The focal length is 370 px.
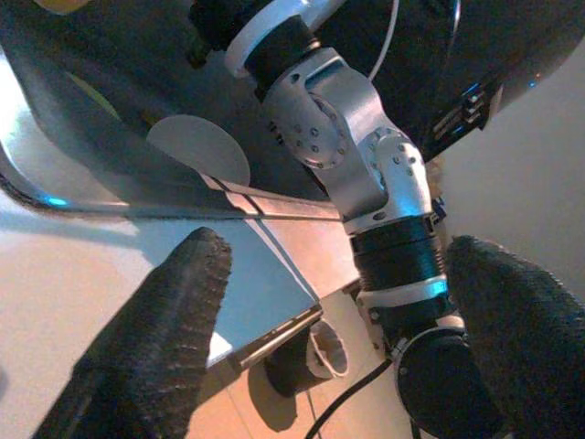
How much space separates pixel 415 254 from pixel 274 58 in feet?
0.515

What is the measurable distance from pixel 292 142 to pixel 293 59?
0.054m

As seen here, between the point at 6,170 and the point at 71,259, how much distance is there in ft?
0.113

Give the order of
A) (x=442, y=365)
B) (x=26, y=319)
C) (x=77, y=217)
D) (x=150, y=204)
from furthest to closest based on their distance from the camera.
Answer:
(x=442, y=365), (x=150, y=204), (x=77, y=217), (x=26, y=319)

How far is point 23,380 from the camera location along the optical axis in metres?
0.095

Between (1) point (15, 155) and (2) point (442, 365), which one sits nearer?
(1) point (15, 155)

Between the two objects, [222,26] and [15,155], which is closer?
[15,155]

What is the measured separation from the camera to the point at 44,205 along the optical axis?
4.90 inches

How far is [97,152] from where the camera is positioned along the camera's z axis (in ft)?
0.522

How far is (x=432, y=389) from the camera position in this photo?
0.719 feet

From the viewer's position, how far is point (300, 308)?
24.7 cm

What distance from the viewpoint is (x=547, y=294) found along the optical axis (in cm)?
6.9

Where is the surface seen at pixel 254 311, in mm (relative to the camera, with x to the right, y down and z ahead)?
(-23, 49, 203)

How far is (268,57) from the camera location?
236 millimetres

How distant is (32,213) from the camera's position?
12.1 centimetres

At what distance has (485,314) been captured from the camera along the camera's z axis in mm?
82

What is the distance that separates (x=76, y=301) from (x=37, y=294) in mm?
12

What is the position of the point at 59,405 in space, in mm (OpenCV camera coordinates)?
(-35, 27, 54)

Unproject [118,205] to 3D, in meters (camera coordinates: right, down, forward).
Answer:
(-0.073, -0.007, 0.150)

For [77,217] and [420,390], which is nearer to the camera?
[77,217]

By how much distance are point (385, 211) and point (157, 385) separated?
0.213 meters

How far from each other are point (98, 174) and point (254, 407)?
1030 mm

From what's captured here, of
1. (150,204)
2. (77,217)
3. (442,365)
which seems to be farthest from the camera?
(442,365)
